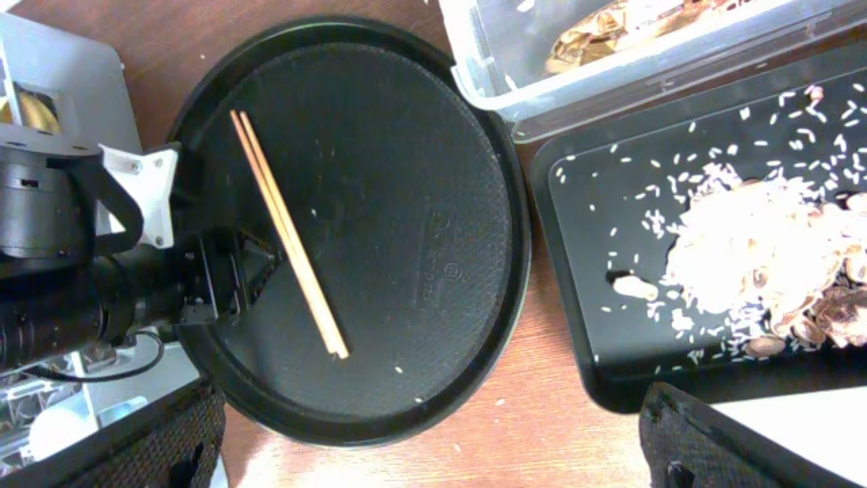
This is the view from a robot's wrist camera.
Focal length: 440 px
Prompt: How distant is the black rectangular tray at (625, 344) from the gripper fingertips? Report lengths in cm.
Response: 26.7

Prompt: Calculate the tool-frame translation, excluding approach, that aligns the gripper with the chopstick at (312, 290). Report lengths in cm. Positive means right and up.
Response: [-10.7, -13.2]

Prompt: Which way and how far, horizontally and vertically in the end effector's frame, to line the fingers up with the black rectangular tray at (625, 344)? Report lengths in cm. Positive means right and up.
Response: [14.0, -12.8]

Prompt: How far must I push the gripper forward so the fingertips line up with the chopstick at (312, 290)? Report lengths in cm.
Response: 26.8

